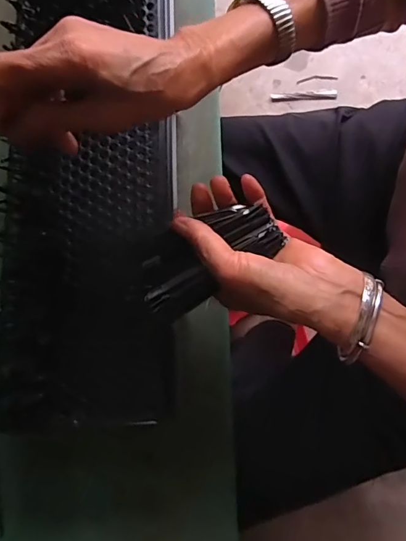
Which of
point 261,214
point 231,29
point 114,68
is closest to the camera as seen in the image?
point 114,68

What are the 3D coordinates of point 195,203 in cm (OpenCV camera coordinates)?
(-0.5, -5.9, 36.0)

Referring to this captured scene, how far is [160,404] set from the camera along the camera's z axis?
0.402 meters

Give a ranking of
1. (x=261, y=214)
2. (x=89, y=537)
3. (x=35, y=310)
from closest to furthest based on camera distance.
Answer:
(x=261, y=214) → (x=35, y=310) → (x=89, y=537)

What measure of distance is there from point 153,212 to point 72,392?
15.9 cm

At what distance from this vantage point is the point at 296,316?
0.297 metres

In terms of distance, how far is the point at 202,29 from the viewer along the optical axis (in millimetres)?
290

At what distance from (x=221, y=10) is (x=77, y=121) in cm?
107.3

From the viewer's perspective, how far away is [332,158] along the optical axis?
514 millimetres

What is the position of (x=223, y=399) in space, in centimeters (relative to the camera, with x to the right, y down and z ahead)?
(2.3, 12.2, 46.3)

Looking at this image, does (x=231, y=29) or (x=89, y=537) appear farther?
(x=89, y=537)

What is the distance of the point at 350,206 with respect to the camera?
1.696 ft

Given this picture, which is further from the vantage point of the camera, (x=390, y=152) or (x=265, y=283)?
(x=390, y=152)

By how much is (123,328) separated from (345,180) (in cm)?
30.9

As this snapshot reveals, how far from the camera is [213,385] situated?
464 mm

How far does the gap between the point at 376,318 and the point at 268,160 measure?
31.0cm

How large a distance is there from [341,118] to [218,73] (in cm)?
29.4

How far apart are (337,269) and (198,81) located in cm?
16.1

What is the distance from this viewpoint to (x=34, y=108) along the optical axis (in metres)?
0.265

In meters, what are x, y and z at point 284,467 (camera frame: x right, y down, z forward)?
(0.108, 0.243, 0.603)

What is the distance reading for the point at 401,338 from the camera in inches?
11.67

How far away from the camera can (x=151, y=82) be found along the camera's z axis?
0.260 m

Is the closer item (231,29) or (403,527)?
(231,29)
